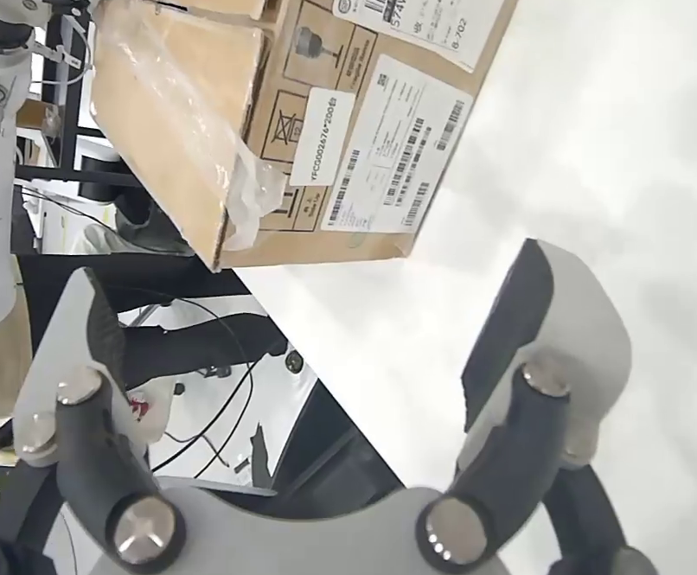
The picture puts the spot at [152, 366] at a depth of 1.057 meters.
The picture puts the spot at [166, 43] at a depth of 0.236 meters.
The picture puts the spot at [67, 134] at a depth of 0.746 meters.
